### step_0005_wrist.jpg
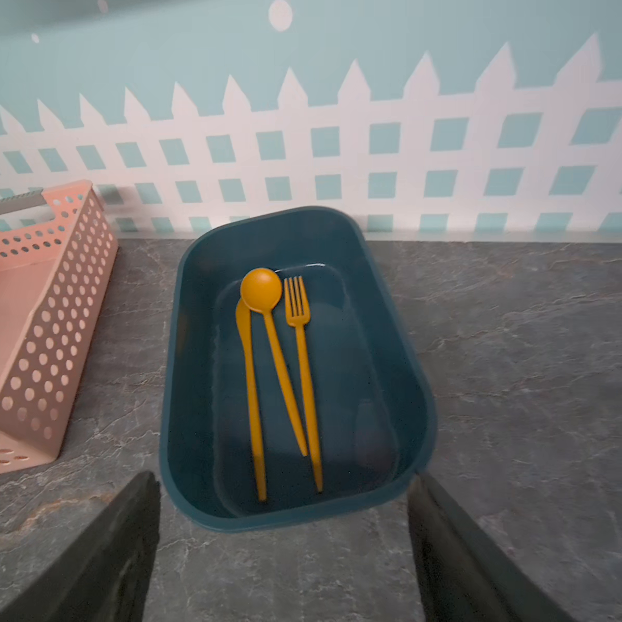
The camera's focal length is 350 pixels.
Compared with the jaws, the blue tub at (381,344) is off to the right.
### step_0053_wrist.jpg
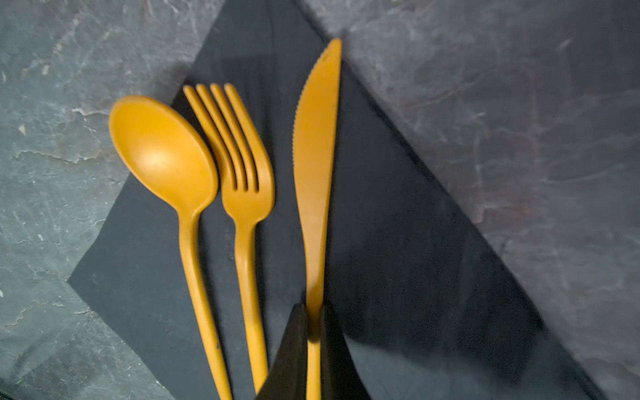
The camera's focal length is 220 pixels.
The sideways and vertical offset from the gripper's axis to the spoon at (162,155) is 5.5cm left and 6.1cm up.
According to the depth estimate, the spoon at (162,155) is 8.4cm from the camera.
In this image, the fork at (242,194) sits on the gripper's left.
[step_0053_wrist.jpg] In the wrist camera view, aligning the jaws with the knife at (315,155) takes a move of 0.2cm right and 6.4cm up.
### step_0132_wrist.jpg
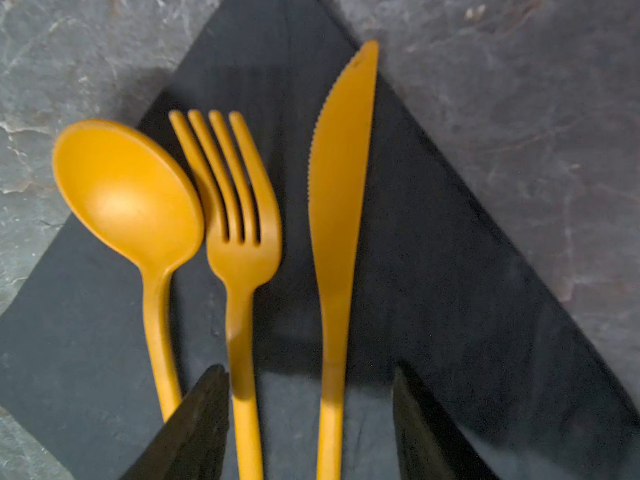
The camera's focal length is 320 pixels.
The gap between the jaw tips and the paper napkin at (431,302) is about 4.3cm.
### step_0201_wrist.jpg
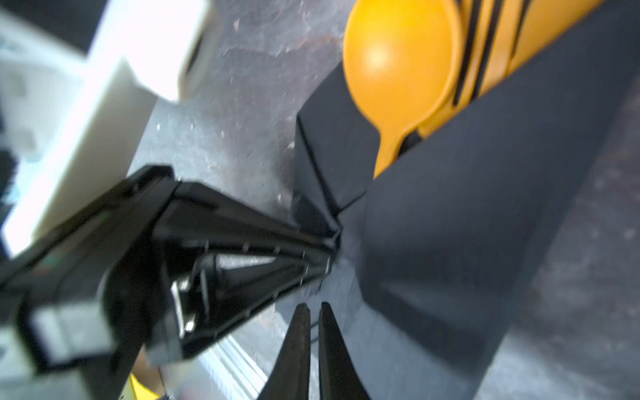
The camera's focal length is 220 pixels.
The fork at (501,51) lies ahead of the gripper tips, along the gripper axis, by 0.9cm.
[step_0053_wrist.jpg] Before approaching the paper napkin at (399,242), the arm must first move 3.1cm right and 3.6cm up.
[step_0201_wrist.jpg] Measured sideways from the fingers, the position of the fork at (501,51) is 5.3cm right.
